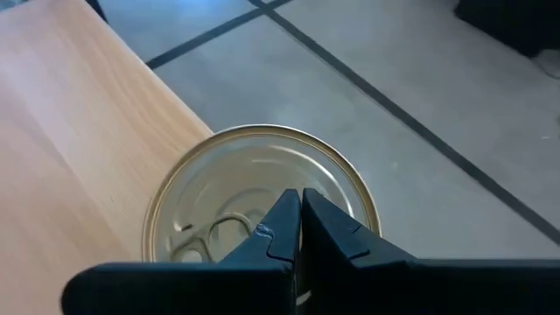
> the depth at pixel <87, 259>?
170mm
> What is the distance between the camera and pixel <169, 48>?
1620mm
> Identify the one closer to the camera: pixel <360, 142> or pixel <164, 206>.
pixel <164, 206>
> Tell me the distance from the viewpoint to pixel <519, 115>.
1592mm
> Which one is more in the foreground, pixel <190, 199> or pixel <71, 136>?
pixel <190, 199>
> If I drew a straight line from pixel <87, 259> to pixel <71, 136>, how long would it be?
93mm
> I'd like to know the distance between pixel <360, 142> and pixel <169, 48>.
1186mm
